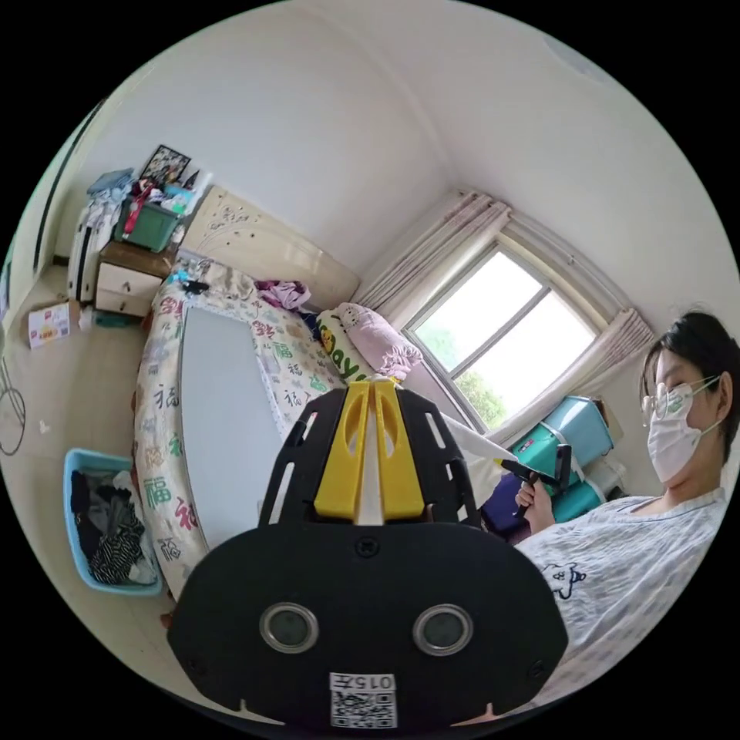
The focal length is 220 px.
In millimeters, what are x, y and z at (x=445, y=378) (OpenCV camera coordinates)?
(741, 9, 2152)

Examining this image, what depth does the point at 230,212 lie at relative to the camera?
1186 millimetres

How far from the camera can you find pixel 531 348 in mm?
1791

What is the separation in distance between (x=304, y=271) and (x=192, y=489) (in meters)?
2.09

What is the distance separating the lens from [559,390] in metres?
1.34

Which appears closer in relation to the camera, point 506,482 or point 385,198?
point 506,482

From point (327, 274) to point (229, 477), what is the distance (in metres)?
2.19

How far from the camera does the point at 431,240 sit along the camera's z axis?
202.4 cm

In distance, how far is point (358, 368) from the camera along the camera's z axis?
169.4cm

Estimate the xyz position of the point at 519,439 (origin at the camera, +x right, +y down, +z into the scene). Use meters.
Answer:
(1.161, 0.490, 1.449)

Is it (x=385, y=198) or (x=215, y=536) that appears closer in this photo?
(x=215, y=536)

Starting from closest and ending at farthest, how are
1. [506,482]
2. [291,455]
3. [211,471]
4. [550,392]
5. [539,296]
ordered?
[291,455] < [211,471] < [506,482] < [550,392] < [539,296]

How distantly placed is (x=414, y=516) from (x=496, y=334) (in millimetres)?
2335

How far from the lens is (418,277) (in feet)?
6.87

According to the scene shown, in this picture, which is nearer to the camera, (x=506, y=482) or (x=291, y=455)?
(x=291, y=455)

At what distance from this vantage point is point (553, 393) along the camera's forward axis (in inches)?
53.57

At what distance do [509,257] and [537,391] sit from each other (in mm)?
1492

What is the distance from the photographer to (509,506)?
1085 millimetres

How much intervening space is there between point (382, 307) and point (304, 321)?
84.4 cm

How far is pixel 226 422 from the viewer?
2.471 ft

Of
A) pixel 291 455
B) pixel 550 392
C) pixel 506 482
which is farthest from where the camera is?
pixel 550 392

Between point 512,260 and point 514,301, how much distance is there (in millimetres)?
522

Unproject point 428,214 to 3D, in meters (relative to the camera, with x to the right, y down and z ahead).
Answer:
(0.652, -1.953, 2.108)
